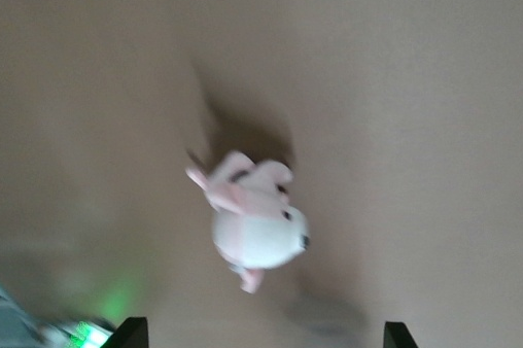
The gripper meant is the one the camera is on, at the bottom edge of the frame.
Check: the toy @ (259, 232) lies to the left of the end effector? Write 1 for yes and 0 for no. 1
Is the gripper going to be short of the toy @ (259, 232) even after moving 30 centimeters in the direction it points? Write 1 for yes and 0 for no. 1
